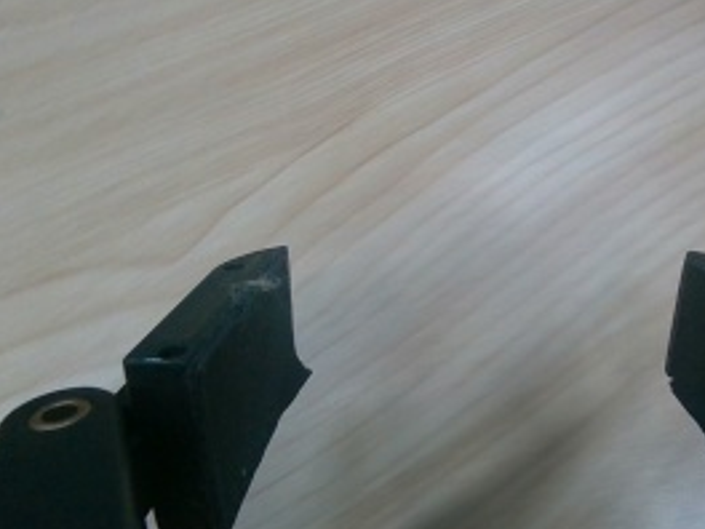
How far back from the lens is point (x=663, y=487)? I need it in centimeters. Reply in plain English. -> Along the camera's viewing axis, point (x=663, y=487) is 11 centimeters out.
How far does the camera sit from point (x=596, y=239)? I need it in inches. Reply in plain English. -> The distance between the lens and point (x=596, y=239) is 5 inches.
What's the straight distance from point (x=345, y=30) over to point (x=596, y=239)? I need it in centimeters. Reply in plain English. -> The Euclidean distance from point (x=345, y=30) to point (x=596, y=239) measures 10 centimeters.
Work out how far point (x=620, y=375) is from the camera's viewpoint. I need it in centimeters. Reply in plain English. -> Point (x=620, y=375) sits 12 centimeters from the camera.
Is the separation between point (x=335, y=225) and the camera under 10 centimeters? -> No.
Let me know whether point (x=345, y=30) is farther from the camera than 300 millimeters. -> No.
